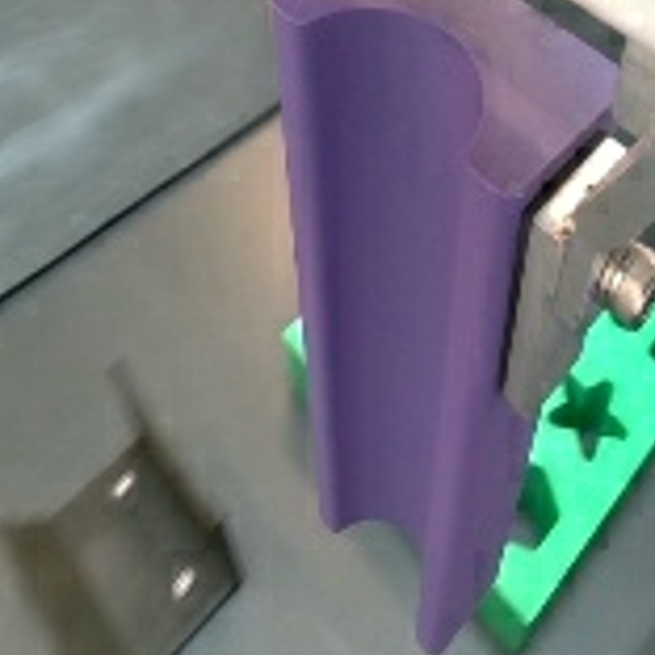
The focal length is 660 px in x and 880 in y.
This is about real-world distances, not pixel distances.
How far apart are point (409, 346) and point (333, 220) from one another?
3.4cm

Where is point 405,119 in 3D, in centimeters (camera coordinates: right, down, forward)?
(1.7, -3.3, 13.8)

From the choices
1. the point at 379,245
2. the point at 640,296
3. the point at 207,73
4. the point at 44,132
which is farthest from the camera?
the point at 207,73

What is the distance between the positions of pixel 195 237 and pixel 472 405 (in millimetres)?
499

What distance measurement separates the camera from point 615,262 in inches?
4.20

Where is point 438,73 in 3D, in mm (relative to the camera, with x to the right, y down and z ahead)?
(22, -37, 129)

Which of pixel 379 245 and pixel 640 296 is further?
pixel 379 245

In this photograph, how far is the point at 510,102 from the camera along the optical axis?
0.113 m

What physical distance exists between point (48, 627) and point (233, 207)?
31.9 centimetres

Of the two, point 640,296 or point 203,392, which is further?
point 203,392

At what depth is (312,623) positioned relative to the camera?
43.2cm

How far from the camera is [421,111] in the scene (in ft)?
0.443

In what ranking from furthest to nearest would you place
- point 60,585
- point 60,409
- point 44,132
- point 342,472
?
point 44,132 > point 60,409 > point 60,585 > point 342,472

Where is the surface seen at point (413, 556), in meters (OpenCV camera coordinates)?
(0.061, 0.120, 0.449)

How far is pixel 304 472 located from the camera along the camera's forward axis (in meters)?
0.486

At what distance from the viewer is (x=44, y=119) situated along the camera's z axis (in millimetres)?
594

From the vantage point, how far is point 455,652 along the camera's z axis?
1.363 feet

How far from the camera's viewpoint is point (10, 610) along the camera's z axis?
0.450m

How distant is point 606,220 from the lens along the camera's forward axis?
0.328 feet

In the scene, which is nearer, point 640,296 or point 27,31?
point 640,296

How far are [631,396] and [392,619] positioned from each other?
0.205 m

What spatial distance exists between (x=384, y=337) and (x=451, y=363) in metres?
0.043

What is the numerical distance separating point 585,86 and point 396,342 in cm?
7.5
